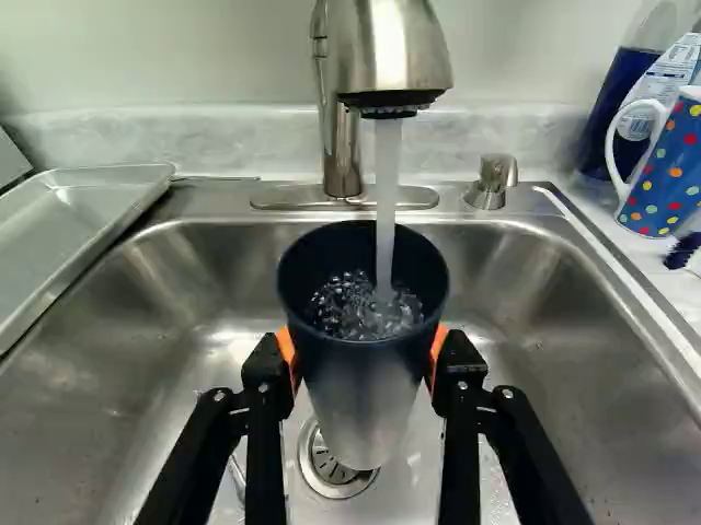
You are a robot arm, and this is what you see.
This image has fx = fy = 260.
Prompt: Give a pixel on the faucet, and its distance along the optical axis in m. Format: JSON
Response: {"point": [390, 49], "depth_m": 0.09}

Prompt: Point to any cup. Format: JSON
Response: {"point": [360, 398]}

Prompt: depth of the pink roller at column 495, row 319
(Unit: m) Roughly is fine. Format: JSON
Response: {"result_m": null}

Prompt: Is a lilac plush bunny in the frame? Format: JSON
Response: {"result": false}

